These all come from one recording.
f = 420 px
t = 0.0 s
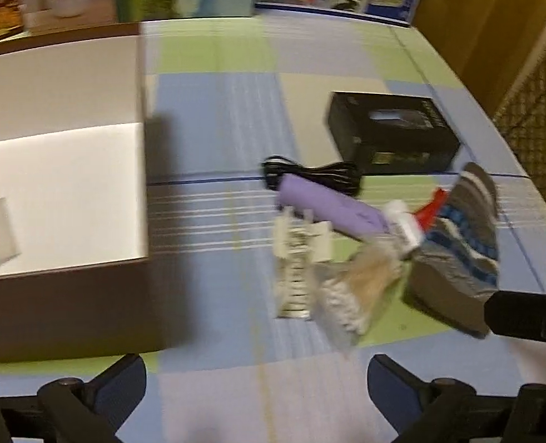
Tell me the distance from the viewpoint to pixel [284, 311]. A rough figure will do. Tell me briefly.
Its depth is about 301 mm.

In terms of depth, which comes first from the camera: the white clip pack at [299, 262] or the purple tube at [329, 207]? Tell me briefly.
It looks like the white clip pack is nearer.

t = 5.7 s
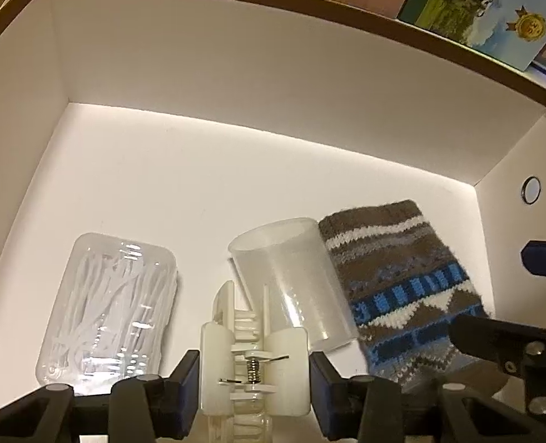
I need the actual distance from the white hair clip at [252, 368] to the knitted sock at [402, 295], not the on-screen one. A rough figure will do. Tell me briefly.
My estimate is 124 mm.

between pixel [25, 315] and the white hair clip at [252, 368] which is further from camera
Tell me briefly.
Farther: pixel [25, 315]

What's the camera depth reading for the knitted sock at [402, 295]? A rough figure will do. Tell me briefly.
Approximately 227 mm.

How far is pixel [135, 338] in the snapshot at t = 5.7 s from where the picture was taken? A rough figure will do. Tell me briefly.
Roughly 186 mm from the viewpoint.

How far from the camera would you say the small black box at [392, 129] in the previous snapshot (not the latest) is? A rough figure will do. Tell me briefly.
It's roughly 391 mm from the lens.

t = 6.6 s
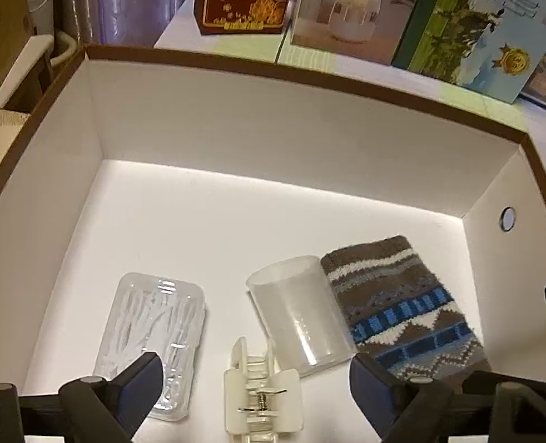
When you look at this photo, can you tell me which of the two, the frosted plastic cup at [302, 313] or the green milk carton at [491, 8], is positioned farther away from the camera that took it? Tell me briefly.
Probably the green milk carton.

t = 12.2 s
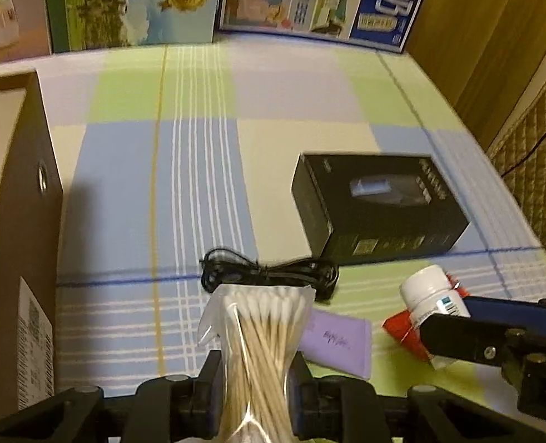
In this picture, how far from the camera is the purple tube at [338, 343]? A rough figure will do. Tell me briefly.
Somewhere near 256 mm.

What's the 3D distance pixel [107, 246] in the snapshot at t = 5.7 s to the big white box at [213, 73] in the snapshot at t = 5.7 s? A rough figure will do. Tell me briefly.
Around 129 mm, point to point.

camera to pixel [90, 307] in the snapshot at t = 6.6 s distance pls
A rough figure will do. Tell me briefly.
262 mm or so.

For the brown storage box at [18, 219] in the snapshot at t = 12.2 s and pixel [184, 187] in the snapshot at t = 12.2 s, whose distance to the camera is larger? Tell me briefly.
Pixel [184, 187] in the snapshot at t = 12.2 s is more distant.

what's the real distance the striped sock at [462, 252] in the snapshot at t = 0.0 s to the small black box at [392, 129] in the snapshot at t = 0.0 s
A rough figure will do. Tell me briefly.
That's roughly 140 mm.

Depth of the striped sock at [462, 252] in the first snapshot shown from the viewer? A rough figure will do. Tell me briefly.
It's roughly 325 mm from the lens.

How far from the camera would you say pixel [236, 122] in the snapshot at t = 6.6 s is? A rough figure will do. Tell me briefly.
The depth is 301 mm.

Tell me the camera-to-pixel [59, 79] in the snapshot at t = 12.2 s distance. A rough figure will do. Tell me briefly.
Roughly 403 mm.

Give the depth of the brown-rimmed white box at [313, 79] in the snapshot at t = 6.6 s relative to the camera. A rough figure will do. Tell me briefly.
About 267 mm from the camera.

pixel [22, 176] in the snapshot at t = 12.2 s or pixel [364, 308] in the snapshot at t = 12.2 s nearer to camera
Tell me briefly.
Looks like pixel [22, 176] in the snapshot at t = 12.2 s.

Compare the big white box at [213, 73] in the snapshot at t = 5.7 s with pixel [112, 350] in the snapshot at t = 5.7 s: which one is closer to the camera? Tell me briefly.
Closer: pixel [112, 350] in the snapshot at t = 5.7 s

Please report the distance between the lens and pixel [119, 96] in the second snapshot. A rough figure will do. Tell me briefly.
Roughly 273 mm from the viewpoint.

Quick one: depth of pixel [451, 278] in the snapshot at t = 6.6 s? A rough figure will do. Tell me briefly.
Around 327 mm.

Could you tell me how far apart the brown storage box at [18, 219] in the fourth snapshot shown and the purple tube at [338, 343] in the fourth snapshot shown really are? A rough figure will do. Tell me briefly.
Around 203 mm, point to point.

